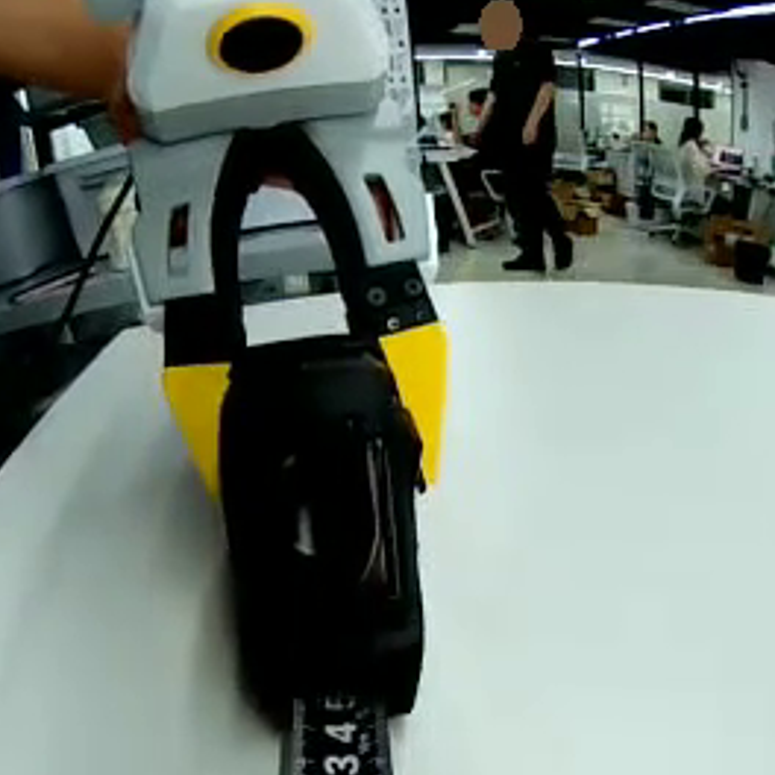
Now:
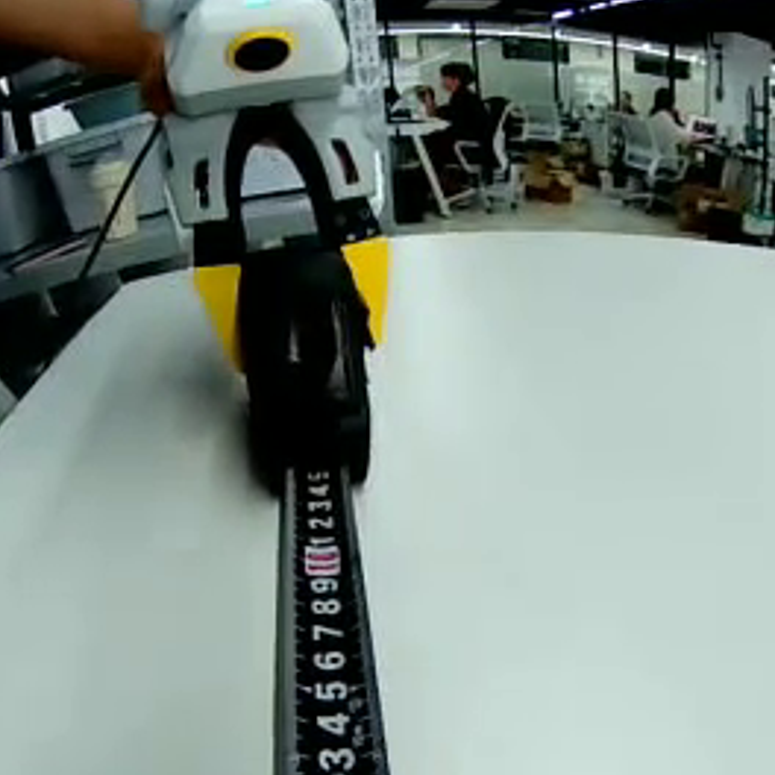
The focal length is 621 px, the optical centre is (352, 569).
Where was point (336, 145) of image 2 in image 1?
[371, 184]
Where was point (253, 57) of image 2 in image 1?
[249, 49]
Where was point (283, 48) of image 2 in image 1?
[292, 35]
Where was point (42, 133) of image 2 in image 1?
[63, 150]
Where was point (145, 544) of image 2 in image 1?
out of view
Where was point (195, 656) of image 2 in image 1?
out of view
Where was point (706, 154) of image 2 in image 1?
[732, 185]
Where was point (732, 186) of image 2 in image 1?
[759, 218]
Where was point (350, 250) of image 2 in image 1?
[391, 344]
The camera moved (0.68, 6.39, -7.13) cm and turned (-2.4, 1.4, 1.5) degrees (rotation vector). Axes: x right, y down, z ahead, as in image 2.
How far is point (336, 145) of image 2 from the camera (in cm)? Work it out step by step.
In image 1: (371, 184)
Lens distortion: too large to triangulate
Depth by eye ≈ 24.0 cm
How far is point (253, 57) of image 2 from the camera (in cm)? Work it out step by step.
In image 1: (249, 49)
Lens distortion: too large to triangulate
Depth by eye ≈ 19.3 cm
